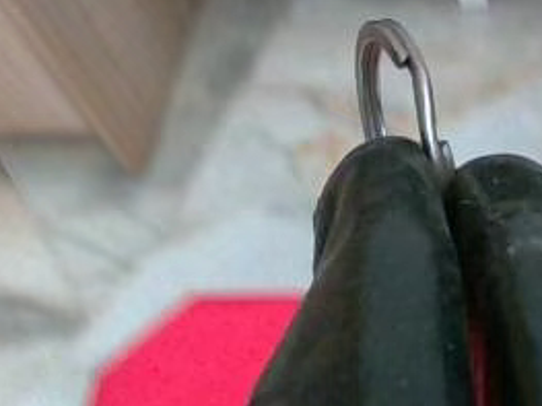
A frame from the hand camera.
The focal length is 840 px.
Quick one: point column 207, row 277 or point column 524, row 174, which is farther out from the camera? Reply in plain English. Between point column 524, row 174 and point column 207, row 277, the one lying at greater depth is point column 207, row 277.
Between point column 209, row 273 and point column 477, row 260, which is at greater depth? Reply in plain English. Of the two, point column 209, row 273 and point column 477, row 260, the farther is point column 209, row 273.
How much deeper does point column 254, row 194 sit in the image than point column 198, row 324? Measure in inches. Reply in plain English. The camera's distance to point column 254, row 194 is greater than its distance to point column 198, row 324 by 23 inches.
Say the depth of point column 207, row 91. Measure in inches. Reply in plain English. Point column 207, row 91 is at a depth of 41 inches.
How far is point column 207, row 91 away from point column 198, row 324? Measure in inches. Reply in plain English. A string stretched from point column 207, row 91 to point column 198, row 324 would measure 28 inches.
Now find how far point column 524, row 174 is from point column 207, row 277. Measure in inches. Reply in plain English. From point column 207, row 277 to point column 524, row 174 it is 33 inches.
